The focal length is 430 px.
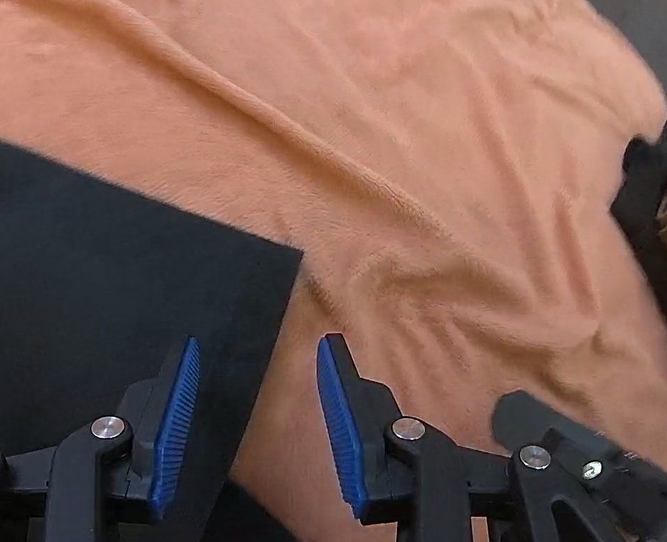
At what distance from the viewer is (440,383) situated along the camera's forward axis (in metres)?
0.147

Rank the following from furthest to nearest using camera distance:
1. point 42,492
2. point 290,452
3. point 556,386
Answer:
point 556,386, point 290,452, point 42,492

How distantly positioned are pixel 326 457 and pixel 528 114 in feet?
0.613

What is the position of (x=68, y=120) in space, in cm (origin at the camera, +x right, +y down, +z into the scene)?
(-10.2, -5.8, 13.7)

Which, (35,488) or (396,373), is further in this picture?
(396,373)

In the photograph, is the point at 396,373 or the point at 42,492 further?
the point at 396,373

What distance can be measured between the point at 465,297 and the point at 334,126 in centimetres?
8.3

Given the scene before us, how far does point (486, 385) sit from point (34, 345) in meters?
0.156

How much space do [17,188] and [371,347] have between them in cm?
13.8

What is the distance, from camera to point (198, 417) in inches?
4.75

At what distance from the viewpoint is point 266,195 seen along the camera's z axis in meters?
0.150

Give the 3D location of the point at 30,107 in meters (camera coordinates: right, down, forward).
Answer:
(-0.121, -0.066, 0.134)

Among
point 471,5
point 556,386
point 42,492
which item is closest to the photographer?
point 42,492

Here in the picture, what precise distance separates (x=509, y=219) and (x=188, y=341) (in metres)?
0.137

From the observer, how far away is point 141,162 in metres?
0.141

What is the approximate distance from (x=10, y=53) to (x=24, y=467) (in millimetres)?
183

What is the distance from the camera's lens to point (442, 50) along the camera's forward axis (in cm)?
19.7

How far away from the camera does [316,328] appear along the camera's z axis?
0.463ft

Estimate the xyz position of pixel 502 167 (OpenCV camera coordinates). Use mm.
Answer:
(78, -45, 182)

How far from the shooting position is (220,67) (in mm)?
159

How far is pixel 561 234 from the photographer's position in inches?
7.08

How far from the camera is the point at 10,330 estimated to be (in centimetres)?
10.8

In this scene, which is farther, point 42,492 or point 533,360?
point 533,360
